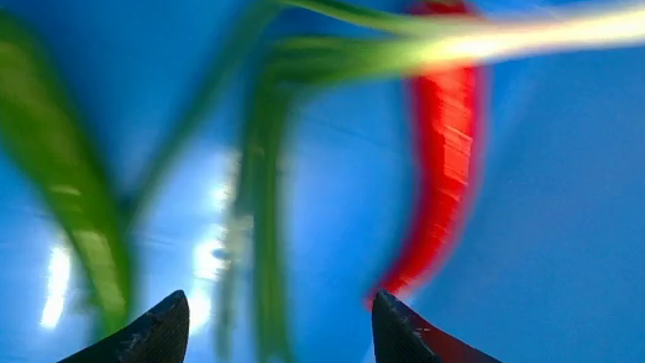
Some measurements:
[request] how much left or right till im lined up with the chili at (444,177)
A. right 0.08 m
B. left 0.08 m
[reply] A. right 0.08 m
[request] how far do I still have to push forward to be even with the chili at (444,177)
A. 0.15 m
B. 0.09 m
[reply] B. 0.09 m
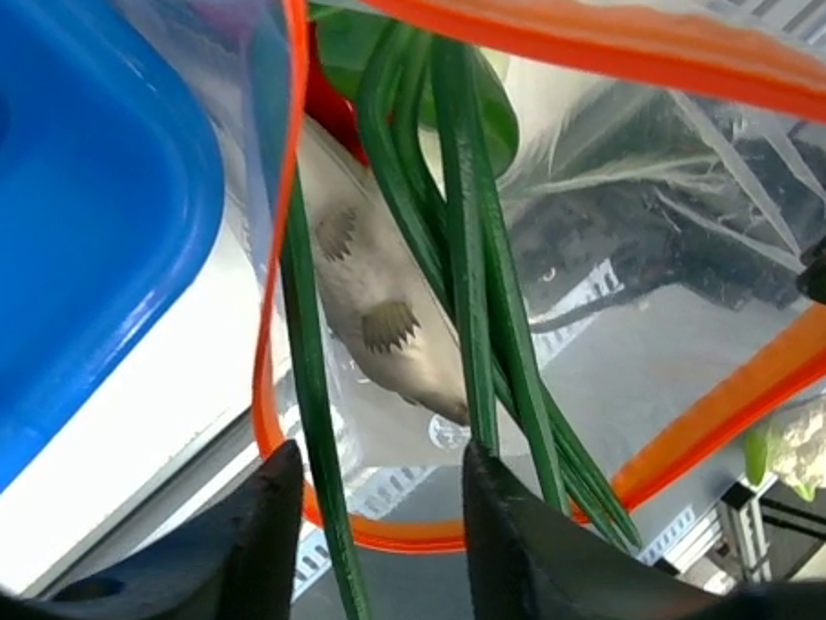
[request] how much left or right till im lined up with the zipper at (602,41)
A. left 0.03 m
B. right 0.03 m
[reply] B. right 0.03 m
